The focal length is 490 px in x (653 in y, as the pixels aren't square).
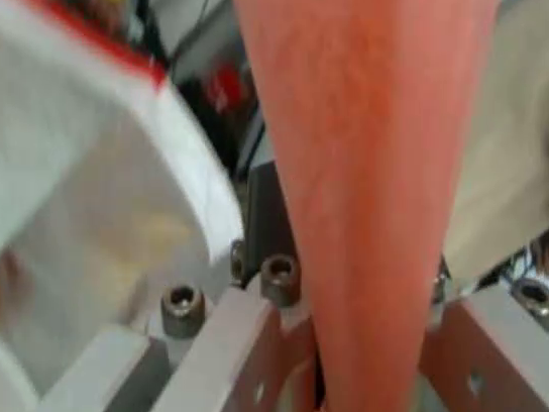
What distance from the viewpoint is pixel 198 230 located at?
1.190 ft

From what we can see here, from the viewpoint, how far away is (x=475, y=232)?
89.2 centimetres

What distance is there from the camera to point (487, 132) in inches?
33.45

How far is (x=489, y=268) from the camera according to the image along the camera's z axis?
0.919m

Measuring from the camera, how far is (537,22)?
2.739 ft

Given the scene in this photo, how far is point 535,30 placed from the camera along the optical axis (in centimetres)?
83.2
